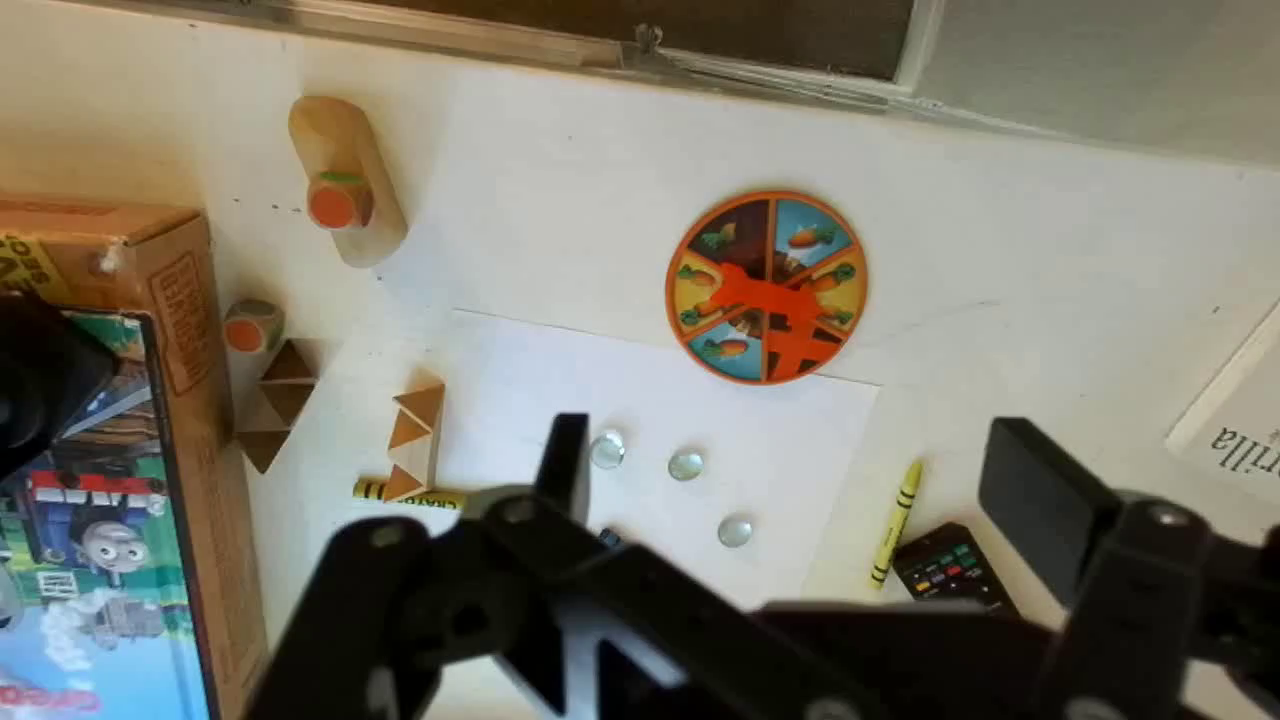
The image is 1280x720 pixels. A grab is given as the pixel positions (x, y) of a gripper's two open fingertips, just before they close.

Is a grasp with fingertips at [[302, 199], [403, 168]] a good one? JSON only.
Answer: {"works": true}

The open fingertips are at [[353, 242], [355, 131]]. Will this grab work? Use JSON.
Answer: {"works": false, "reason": "slips"}

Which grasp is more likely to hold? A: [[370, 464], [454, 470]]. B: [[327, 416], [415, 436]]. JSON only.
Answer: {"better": "A", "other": "finger_hits_object"}

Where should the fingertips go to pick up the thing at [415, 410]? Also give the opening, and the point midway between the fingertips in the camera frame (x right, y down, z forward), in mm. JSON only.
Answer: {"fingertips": [[373, 432], [459, 446]], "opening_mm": 43, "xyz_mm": [-114, 38, 370]}

